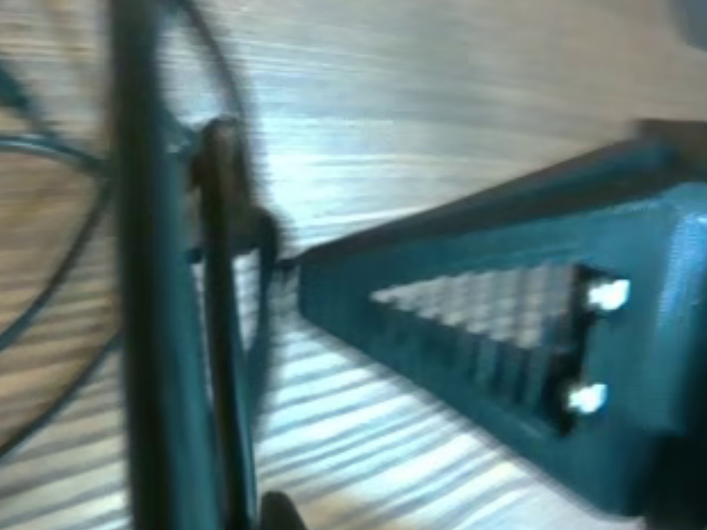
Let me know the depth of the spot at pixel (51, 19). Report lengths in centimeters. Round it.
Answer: 19 centimeters
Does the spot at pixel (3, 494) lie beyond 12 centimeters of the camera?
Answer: yes
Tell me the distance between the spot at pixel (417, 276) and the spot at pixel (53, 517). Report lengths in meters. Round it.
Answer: 0.13 meters
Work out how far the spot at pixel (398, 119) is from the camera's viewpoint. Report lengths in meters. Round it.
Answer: 0.29 meters
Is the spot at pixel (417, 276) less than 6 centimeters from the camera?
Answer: no
